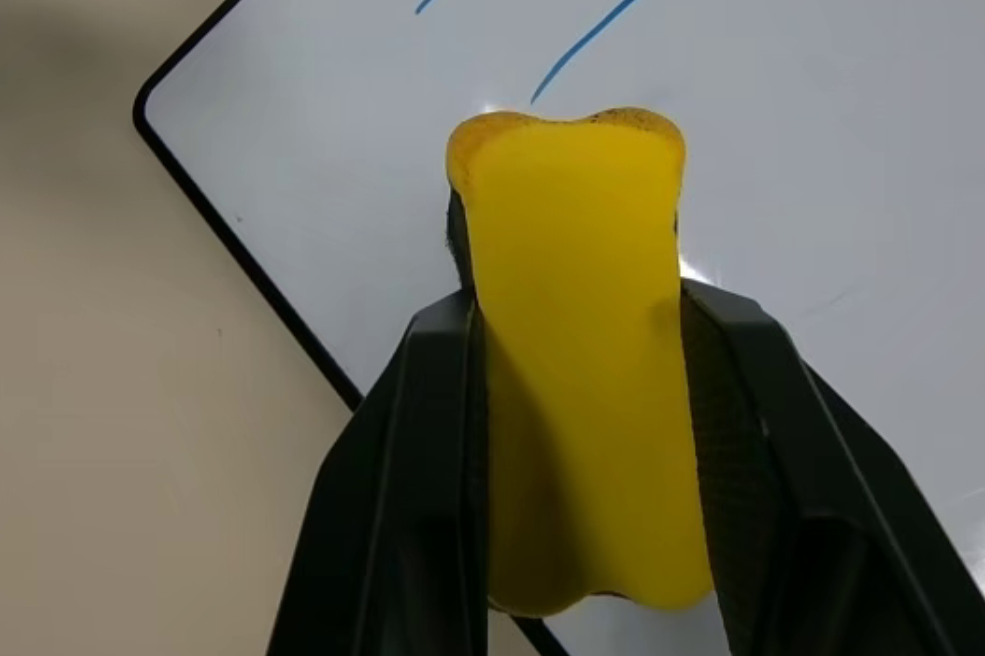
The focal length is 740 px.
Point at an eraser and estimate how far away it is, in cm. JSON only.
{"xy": [582, 357], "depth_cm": 9.3}
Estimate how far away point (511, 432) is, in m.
0.091
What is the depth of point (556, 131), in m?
0.102
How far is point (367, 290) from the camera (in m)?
0.189
